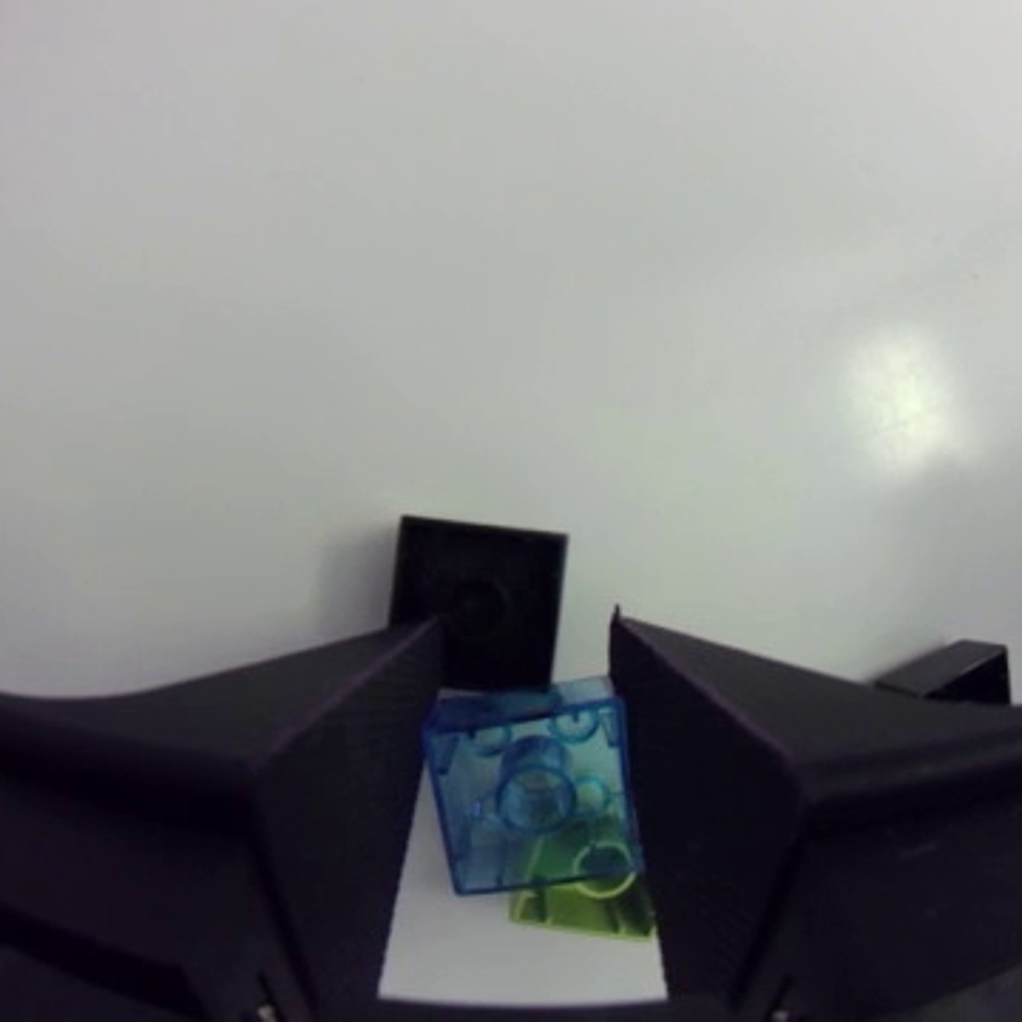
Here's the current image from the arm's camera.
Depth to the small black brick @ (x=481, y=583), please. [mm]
about 117 millimetres

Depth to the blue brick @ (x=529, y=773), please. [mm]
about 104 millimetres

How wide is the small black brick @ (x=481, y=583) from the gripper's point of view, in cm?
about 3.1 centimetres

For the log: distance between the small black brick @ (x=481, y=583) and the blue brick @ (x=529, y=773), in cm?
about 3.6 centimetres

